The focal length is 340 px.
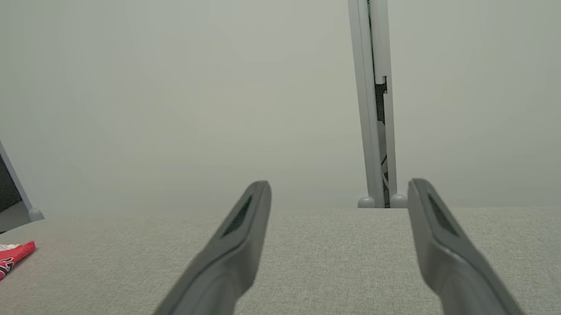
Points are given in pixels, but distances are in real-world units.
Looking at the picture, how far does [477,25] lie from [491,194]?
1.134ft

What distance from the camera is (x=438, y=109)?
636 mm

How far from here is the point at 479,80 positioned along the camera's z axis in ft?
1.930

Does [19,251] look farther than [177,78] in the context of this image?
No

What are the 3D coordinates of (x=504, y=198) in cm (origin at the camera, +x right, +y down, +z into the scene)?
(46.5, 8.8, 65.7)

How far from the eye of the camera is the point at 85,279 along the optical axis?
421mm

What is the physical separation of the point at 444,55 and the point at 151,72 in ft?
2.042

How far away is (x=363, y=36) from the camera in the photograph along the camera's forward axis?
2.066 ft

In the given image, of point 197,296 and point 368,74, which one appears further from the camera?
point 368,74

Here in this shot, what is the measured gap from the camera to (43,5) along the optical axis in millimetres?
812

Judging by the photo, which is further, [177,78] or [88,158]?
[88,158]

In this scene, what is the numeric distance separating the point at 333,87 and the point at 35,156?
834 millimetres

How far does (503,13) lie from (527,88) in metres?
0.147

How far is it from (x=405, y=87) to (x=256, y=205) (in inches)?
24.33

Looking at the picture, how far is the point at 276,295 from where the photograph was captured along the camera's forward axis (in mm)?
325

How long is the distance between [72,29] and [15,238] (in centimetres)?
46.6

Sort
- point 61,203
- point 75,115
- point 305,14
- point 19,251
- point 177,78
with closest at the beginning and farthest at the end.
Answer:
1. point 19,251
2. point 305,14
3. point 177,78
4. point 75,115
5. point 61,203

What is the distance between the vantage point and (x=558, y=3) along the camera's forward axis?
49.5cm

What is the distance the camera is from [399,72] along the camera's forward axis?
635 mm

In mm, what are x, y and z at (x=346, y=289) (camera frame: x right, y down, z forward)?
(60, 120, 313)

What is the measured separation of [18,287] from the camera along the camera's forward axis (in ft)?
1.430

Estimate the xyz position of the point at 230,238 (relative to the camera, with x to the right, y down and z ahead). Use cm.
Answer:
(-1.2, 2.0, 8.8)

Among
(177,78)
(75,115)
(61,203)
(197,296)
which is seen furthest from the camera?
(61,203)
